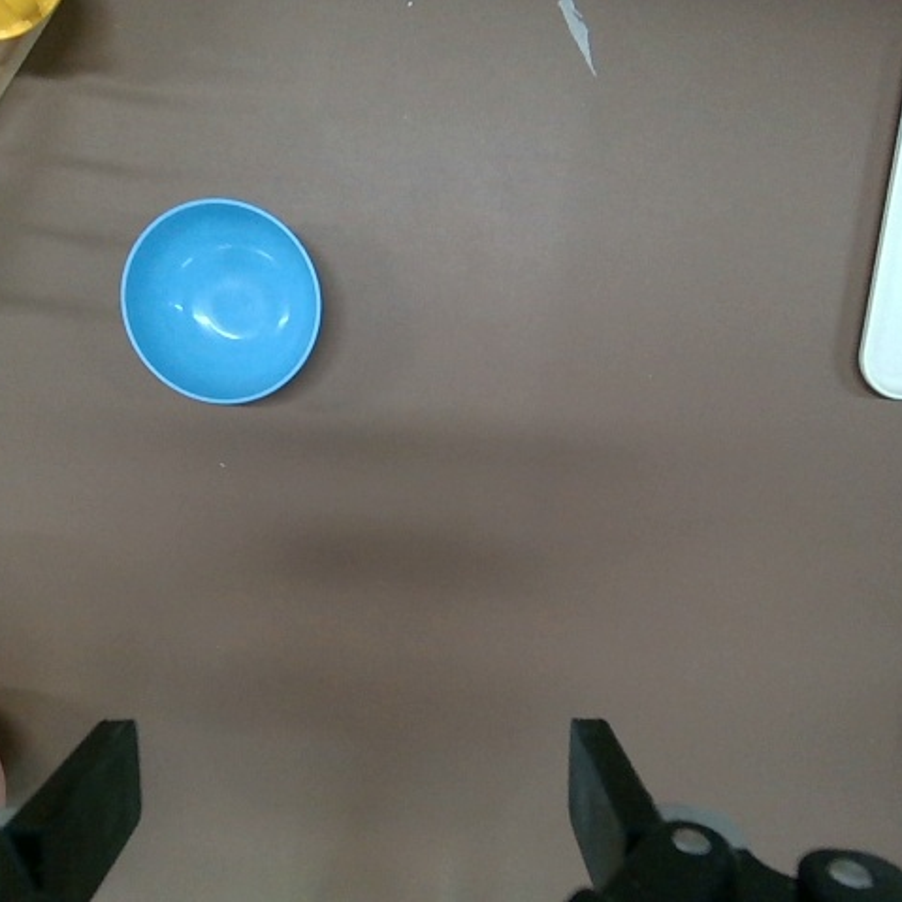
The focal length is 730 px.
<question>Planning a pinch grasp on the blue bowl at 221,298: how wide is it? Tell me briefly.</question>
<answer>Best guess: 13.7 cm.</answer>
<question>The blue bowl at 221,298 is how far from the camera? Tell me briefly.</question>
<answer>52.9 cm, roughly.</answer>
